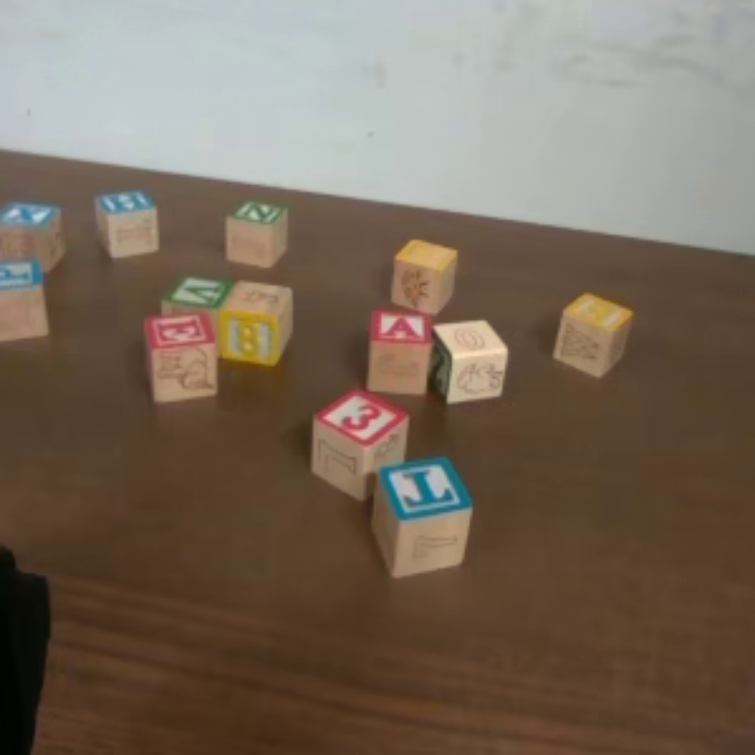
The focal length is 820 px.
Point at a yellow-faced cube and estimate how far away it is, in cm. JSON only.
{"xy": [597, 324], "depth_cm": 44.4}
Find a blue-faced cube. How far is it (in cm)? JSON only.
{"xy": [422, 501], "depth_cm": 31.1}
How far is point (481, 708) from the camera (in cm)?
27.1
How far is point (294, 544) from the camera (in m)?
0.325
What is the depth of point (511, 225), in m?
0.618
